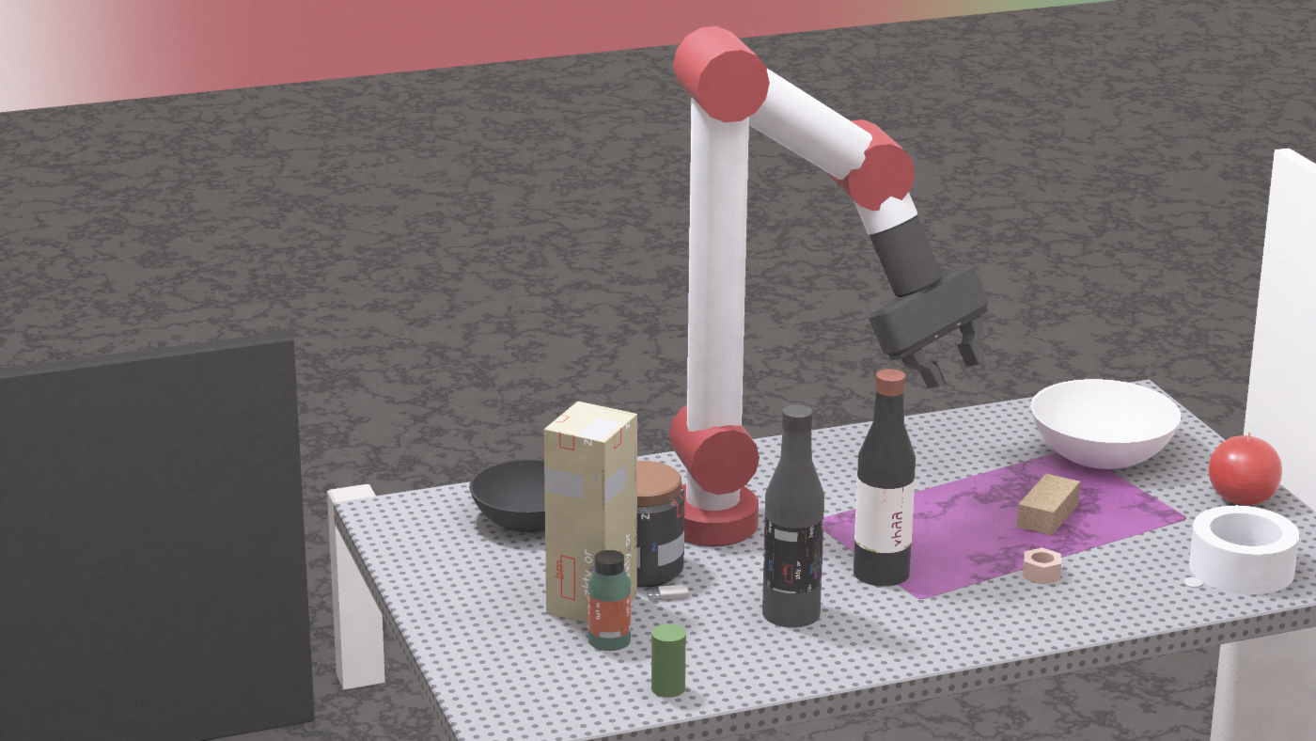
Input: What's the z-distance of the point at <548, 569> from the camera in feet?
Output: About 8.8 ft
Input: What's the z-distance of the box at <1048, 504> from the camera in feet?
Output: About 9.5 ft
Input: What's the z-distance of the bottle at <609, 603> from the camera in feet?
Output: About 8.6 ft
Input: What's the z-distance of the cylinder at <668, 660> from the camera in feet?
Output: About 8.4 ft
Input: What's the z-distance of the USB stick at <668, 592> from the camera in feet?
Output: About 9.0 ft
